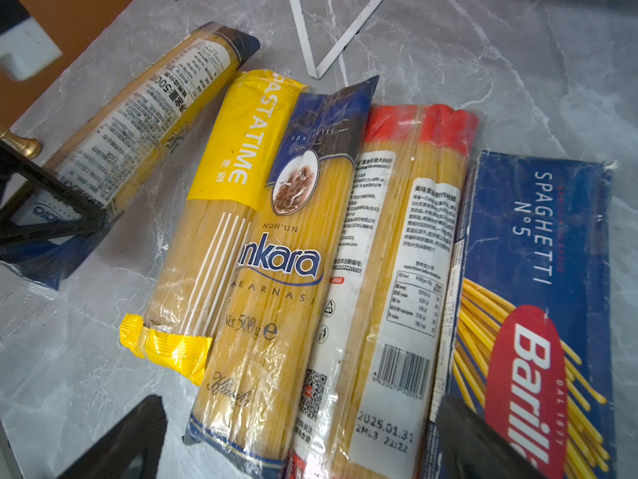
Lateral offset direction of the Barilla box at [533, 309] relative to the TCP: left or right?
Right.
How far to go forward till I'm level with the Barilla box in millimeters?
Approx. 51 millimetres.
